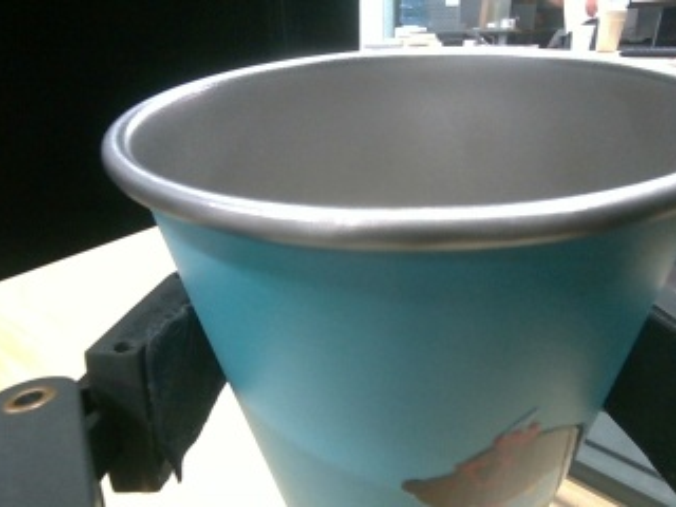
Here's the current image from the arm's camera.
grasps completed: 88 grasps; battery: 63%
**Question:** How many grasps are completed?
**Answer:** 88 grasps

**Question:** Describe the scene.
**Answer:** A teal cup with a shiny silver rim and a grey metallic inside fills most of the view, held between black gripper fingers. A brightly lit pale surface lies below it, and the upper left is very dark. In the blurry background at the upper right there are some pale objects, including what looks like another cup.

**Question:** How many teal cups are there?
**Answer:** One

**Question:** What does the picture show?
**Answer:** A close-up of a teal metal cup with a silver rim between the black fingers of a gripper.

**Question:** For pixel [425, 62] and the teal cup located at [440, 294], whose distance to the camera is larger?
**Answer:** pixel [425, 62]

